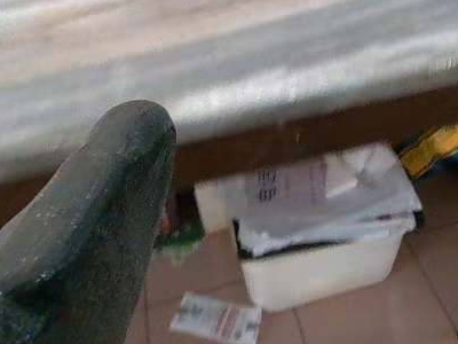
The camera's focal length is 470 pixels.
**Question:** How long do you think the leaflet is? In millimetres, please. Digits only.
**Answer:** 155

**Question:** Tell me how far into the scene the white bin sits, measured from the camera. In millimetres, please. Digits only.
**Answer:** 732

